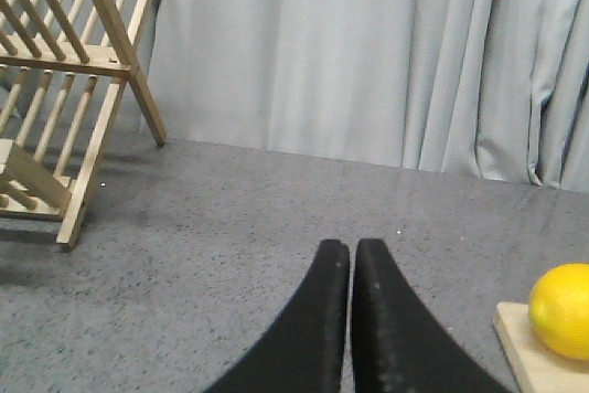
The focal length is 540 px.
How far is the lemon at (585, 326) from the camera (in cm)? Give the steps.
Real size ≈ 6.8 cm
Opposite edges: (585, 263), (585, 362)
Size in pixels = 362 − 263 = 99 px
Distance from the camera = focal length × real size / size in pixels = 540 × 6.8 / 99 = 37.1 cm
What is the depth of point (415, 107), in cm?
78.0
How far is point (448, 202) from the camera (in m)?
0.69
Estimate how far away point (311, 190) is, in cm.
67.4
